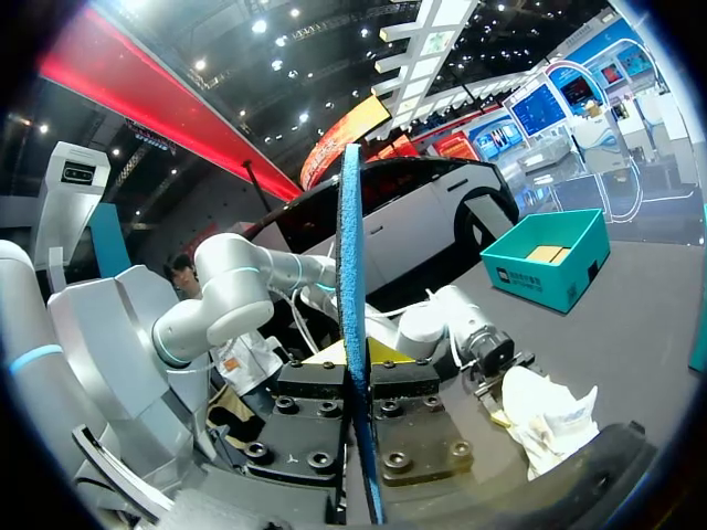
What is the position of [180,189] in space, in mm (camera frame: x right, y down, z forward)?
(-5009, -1840, 5017)

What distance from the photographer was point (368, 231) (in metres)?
2.65

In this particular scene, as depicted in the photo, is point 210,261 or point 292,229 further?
point 292,229

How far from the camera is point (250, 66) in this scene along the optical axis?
3.46 metres

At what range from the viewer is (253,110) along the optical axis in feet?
15.09

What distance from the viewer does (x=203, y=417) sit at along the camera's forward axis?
1.247 ft

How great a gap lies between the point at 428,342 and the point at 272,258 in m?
0.38

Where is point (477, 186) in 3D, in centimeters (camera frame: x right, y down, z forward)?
(153.0, -88.3, 265.0)

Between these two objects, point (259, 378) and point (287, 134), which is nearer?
point (259, 378)

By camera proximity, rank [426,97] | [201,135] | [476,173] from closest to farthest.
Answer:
[476,173] → [201,135] → [426,97]

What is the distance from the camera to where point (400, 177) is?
105.35 inches

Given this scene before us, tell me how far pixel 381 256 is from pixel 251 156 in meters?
5.11

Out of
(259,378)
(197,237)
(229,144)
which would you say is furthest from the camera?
(197,237)

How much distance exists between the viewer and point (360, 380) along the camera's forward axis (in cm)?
8.7

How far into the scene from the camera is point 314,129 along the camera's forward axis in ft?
20.00

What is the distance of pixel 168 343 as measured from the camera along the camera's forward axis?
336 millimetres

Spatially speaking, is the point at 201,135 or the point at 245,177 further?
the point at 245,177

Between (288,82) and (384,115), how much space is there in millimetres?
2846

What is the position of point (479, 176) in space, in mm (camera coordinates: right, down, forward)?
(1577, -1023, 2642)

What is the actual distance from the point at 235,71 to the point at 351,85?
3203mm

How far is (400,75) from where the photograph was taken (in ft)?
17.30

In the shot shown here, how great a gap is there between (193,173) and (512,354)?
704.4cm

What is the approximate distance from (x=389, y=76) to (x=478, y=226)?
5685 millimetres
